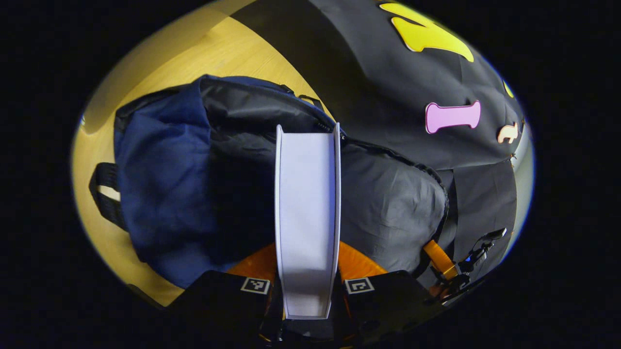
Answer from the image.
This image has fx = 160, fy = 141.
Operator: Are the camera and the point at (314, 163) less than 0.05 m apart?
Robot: No.
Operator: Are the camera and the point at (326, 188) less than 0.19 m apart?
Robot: Yes.
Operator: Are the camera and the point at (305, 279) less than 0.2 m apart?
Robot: Yes.
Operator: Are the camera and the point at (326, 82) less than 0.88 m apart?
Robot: Yes.
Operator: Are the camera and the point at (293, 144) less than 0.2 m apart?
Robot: Yes.
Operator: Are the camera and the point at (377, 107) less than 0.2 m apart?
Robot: No.
